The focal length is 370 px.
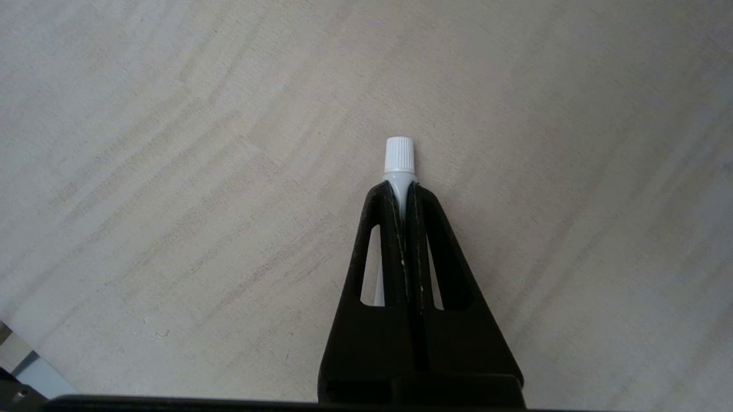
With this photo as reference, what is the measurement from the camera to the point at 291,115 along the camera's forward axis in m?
0.126

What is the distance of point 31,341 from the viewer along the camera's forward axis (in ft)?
0.423

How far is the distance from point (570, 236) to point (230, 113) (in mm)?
120

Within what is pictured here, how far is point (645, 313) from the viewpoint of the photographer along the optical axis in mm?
113

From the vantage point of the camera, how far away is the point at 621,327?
0.114 m

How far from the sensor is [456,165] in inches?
4.75

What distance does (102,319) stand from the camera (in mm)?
127

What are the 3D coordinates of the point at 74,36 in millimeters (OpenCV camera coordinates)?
(-108, -63, 134)

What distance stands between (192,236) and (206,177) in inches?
0.83

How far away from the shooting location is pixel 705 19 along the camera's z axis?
118 mm

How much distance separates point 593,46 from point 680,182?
0.168ft

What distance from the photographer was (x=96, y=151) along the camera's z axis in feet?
0.429

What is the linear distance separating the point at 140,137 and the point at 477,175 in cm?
11.7

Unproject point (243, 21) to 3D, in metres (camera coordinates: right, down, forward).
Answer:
(-0.044, -0.066, 0.130)

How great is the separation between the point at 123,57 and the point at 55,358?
109mm

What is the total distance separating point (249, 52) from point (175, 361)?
0.109 meters

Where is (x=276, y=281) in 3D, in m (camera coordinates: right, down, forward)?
(-0.031, 0.025, 0.123)

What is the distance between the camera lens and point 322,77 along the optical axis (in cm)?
12.6
